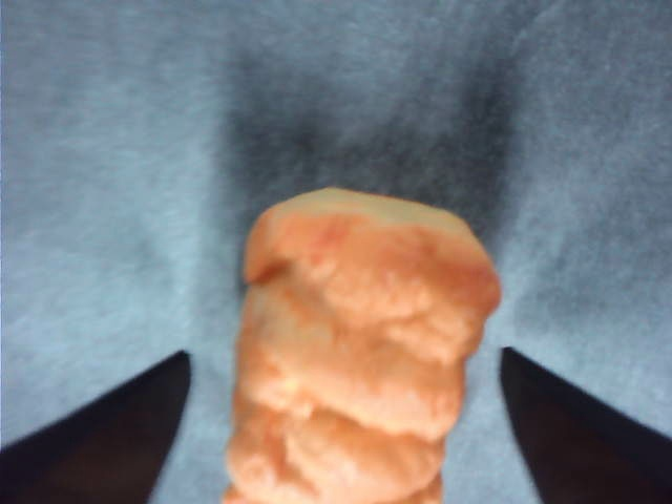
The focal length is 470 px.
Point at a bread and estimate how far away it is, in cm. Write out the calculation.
Pixel: (362, 357)
Edge pixels: (237, 342), (466, 363)
Span in the image = √((466 - 237)² + (363 - 342)²) = 230 px
Real span ≈ 4.8 cm
Distance = focal length · real span / span in the image = 470 · 4.8 / 230 = 9.8 cm
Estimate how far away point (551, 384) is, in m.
0.099
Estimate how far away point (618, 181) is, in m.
0.120
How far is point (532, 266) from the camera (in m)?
0.130
